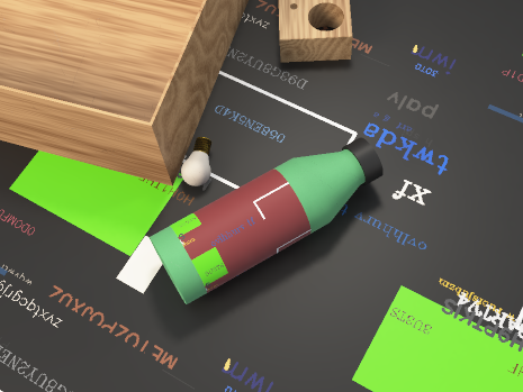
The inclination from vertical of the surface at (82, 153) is 0°.
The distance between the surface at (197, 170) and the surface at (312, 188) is 0.088 m.
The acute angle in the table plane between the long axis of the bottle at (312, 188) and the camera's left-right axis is 31°.
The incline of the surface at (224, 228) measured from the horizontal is 9°.
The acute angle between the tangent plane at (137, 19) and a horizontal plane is 0°.
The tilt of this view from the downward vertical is 26°.
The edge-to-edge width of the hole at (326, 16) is 0.027 m.
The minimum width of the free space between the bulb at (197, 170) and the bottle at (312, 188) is 0.028 m.
